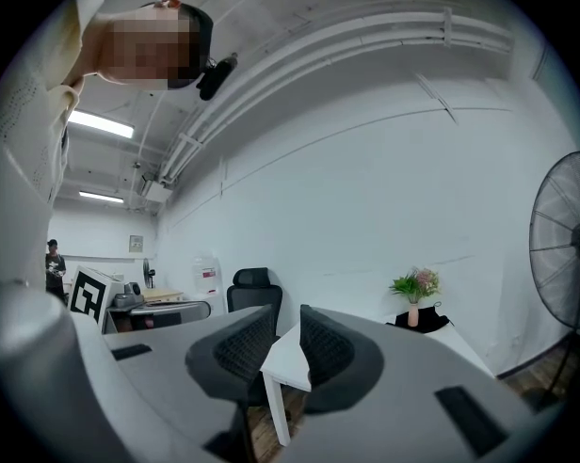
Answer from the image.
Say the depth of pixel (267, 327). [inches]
Approximately 3.7in.
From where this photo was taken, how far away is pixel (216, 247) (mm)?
Approximately 1620mm.
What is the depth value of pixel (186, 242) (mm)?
Approximately 2110mm.
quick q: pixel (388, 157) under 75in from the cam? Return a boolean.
True
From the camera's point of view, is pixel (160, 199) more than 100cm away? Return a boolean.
True
